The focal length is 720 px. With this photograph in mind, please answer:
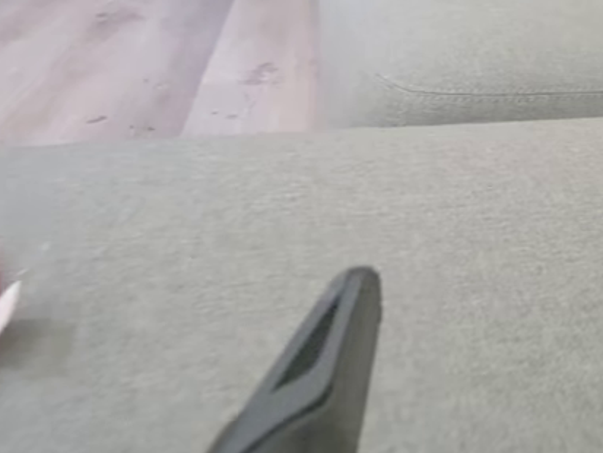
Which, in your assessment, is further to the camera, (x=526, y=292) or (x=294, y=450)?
(x=526, y=292)

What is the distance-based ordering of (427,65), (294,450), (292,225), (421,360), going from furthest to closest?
(427,65) → (292,225) → (421,360) → (294,450)

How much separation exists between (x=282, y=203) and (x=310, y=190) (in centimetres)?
1.6

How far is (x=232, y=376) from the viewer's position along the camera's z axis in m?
0.23

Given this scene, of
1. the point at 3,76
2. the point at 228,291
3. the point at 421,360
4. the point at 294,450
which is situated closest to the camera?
the point at 294,450

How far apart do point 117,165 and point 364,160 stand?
113mm

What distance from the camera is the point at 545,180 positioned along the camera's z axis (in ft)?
1.03

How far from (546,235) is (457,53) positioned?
0.36 metres

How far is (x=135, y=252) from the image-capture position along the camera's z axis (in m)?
0.29

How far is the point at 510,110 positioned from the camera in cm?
55.4

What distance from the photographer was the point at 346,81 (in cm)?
66.2

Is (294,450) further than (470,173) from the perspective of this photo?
No

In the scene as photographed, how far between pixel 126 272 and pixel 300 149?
127 mm

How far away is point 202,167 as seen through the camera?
363 mm

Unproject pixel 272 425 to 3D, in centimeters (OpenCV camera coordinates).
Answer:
(-0.3, 2.1, 7.8)

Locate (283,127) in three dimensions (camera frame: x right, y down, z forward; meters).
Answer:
(-0.026, -0.178, 1.355)

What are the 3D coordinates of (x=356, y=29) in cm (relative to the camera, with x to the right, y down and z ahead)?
(5.4, -19.1, 71.1)

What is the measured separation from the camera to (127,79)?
159.2 centimetres

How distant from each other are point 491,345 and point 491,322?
0.038ft

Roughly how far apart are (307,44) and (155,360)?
1601 millimetres

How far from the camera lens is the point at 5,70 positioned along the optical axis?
1674 millimetres

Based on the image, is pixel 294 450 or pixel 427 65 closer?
pixel 294 450

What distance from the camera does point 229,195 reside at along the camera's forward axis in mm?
330
